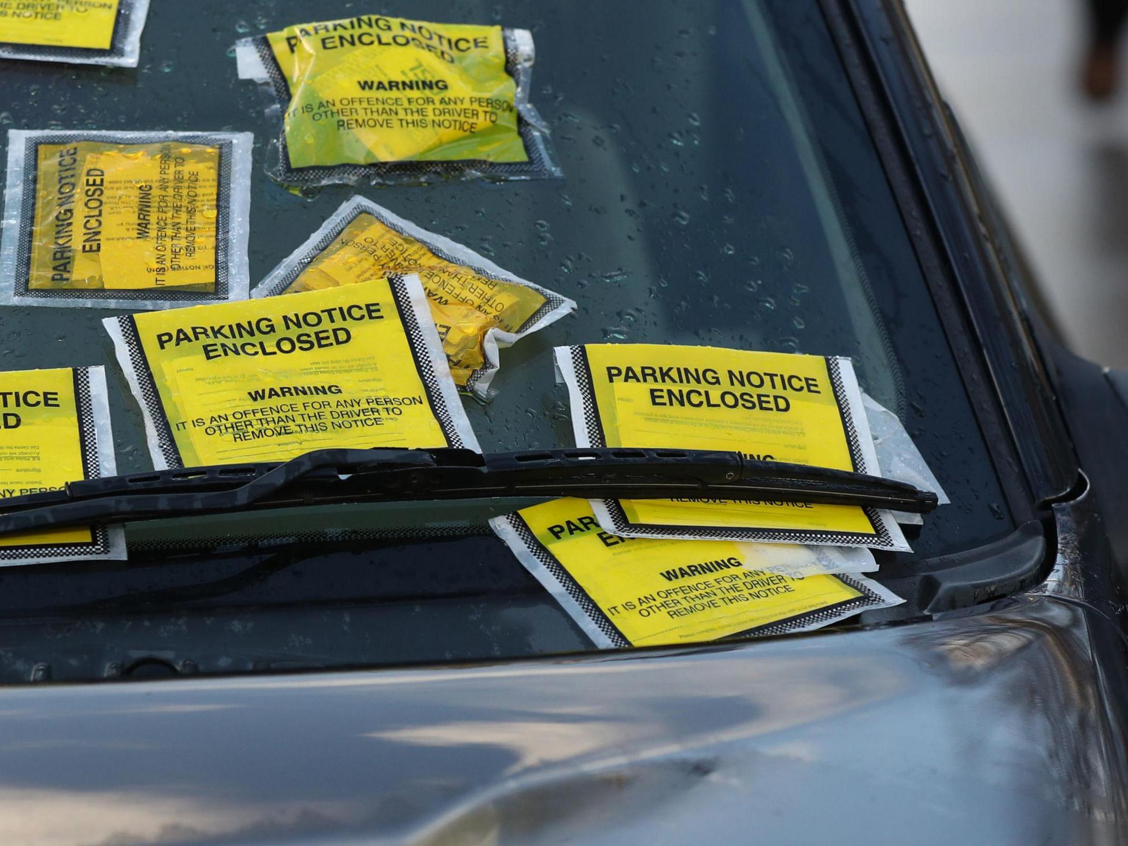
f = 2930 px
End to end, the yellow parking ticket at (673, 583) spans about 166 millimeters.
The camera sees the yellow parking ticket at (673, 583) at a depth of 1187 millimeters.
